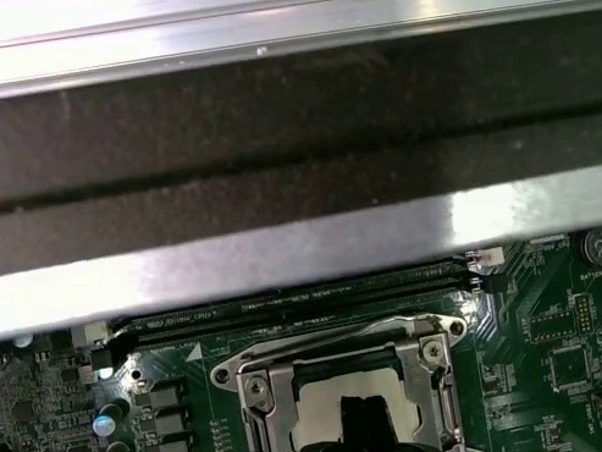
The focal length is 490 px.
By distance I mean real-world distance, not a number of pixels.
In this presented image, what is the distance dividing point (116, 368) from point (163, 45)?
0.427 ft

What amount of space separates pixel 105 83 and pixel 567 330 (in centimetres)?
20.9

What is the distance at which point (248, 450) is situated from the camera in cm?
19.1

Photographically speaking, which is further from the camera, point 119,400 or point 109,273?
point 119,400

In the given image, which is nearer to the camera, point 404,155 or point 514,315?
point 404,155

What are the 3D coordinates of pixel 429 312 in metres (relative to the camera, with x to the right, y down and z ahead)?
(0.050, 0.034, 0.189)

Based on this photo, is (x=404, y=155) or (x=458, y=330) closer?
(x=404, y=155)

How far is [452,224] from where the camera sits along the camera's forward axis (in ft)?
0.14

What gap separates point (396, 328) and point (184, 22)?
0.15 metres

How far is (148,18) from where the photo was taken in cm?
20.3

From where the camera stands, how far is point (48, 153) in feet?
0.12

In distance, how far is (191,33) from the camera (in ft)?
0.67

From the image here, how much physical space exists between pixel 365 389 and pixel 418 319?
3.3 centimetres

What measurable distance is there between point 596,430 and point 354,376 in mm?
108

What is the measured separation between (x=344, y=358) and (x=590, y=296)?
4.17 inches

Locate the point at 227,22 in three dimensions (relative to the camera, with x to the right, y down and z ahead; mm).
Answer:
(-31, -86, 204)

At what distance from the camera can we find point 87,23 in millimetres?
201

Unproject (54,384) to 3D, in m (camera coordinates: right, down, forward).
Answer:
(-0.093, 0.060, 0.188)

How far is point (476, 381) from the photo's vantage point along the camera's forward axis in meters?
0.19

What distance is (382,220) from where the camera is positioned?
41 mm

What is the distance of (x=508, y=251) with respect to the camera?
0.19 metres
